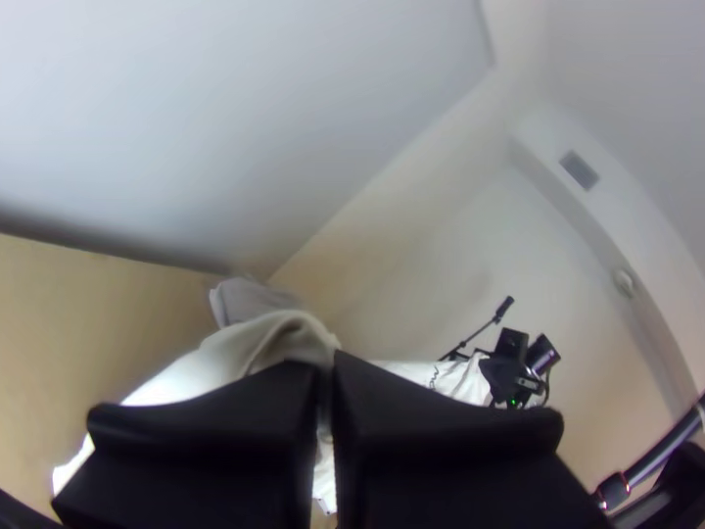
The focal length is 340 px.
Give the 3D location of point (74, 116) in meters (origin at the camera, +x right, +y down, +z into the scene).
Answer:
(-0.576, -0.323, 0.481)

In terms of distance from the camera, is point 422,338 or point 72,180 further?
point 422,338

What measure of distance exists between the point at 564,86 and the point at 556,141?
0.318 metres

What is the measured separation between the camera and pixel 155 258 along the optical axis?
3.115 ft

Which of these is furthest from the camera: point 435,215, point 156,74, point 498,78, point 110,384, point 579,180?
point 435,215

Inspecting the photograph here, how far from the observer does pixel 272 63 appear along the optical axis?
0.694 metres

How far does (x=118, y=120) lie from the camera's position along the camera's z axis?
22.26 inches

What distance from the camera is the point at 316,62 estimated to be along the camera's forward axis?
75.9 cm

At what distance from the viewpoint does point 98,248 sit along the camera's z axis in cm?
77.4

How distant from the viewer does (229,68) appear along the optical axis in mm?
640

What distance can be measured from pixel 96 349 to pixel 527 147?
1.983m

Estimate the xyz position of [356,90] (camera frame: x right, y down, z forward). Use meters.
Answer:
(0.021, -0.515, 0.910)

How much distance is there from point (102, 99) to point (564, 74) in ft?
6.176

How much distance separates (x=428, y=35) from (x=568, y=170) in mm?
1125

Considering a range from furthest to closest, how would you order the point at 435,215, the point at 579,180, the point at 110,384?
the point at 435,215
the point at 579,180
the point at 110,384

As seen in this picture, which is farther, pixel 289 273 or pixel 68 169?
pixel 289 273

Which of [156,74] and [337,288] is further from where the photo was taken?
[337,288]

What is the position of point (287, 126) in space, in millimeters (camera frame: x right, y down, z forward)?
(-176, -386, 878)

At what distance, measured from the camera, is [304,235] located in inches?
52.05

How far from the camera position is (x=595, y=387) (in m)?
1.509

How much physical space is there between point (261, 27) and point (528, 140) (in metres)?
1.546

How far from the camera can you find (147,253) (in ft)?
2.992

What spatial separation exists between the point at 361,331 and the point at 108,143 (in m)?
1.820
